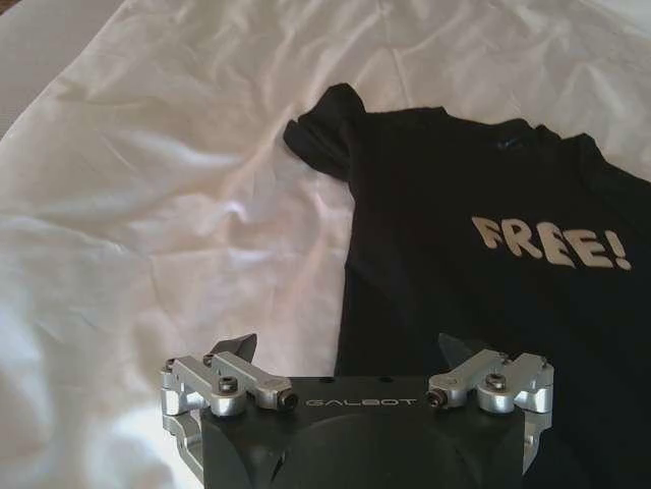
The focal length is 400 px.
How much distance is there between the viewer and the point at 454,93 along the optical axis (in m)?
0.608

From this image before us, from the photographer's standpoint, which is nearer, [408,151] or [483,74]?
[408,151]

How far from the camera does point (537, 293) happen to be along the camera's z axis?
0.346 metres

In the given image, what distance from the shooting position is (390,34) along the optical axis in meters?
0.733

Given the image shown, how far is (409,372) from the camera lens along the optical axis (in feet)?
0.934

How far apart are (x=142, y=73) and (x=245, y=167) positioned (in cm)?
21.4

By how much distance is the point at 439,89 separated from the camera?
611mm

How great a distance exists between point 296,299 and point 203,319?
74mm

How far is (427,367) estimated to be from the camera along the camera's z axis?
11.30 inches

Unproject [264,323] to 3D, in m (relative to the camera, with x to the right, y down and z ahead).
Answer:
(-0.047, 0.056, 0.308)

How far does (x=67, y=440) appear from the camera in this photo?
0.240 metres

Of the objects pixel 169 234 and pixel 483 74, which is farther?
pixel 483 74

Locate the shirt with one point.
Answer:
[489, 306]

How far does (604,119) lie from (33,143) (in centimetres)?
77.2

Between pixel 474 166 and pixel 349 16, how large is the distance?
0.481m

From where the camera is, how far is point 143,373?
10.56 inches

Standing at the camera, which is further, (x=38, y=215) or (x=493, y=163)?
(x=493, y=163)

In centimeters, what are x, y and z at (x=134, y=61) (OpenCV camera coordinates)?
(-25.1, -24.7, 52.1)
